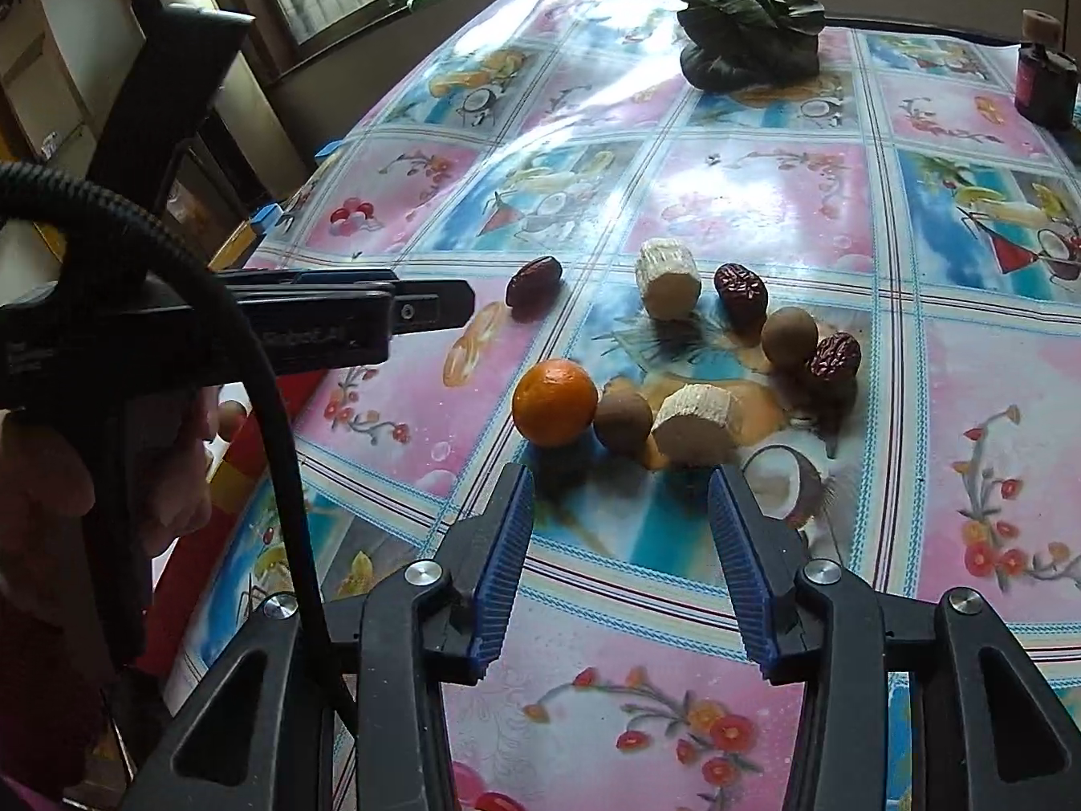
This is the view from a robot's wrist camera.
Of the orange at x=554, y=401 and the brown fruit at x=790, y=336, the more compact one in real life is the brown fruit.
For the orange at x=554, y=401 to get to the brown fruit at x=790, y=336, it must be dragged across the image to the right.
